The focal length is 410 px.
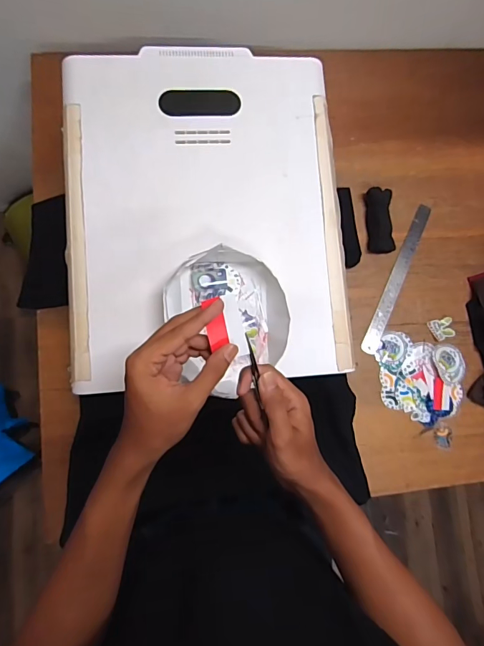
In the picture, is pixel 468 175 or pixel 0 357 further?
pixel 0 357

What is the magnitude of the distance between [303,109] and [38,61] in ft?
1.78

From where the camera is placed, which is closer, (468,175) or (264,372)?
(264,372)

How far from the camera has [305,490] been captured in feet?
1.34

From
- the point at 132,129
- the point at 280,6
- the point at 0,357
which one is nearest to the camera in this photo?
the point at 132,129

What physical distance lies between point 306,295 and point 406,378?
0.30m

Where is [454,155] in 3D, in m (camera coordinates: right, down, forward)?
(0.438, -0.346, 0.841)

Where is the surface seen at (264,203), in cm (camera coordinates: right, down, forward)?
(3.4, -18.1, 61.9)

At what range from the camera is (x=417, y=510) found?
1514 mm

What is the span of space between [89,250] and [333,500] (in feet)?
1.47

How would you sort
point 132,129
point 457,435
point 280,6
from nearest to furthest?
1. point 132,129
2. point 457,435
3. point 280,6

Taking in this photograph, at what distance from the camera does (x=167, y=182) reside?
606mm

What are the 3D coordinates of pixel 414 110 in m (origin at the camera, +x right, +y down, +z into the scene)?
(0.357, -0.438, 0.842)

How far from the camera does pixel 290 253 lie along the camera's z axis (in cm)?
61.6

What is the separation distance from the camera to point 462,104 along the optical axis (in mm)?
849

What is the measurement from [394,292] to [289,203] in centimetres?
30.5

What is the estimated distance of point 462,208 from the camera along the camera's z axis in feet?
2.72

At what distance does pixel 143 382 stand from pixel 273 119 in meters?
0.47

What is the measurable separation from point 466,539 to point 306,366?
140.4cm

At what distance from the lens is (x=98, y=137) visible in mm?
596

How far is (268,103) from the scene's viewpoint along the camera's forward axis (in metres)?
0.63

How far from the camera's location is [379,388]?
0.77 m

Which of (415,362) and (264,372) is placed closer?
(264,372)
